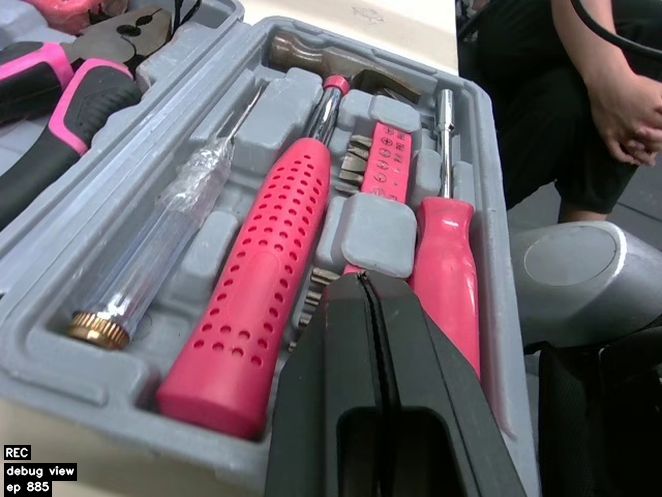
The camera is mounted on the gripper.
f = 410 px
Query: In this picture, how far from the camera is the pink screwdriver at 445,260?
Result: approximately 123 millimetres
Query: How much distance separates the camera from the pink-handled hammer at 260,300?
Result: approximately 102 millimetres
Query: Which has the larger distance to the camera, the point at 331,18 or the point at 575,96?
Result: the point at 575,96
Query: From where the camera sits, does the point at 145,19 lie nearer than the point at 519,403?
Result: no
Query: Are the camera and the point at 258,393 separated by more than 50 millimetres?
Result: yes
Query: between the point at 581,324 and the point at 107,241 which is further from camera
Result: the point at 581,324
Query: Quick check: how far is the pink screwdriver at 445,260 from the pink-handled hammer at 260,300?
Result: approximately 57 millimetres
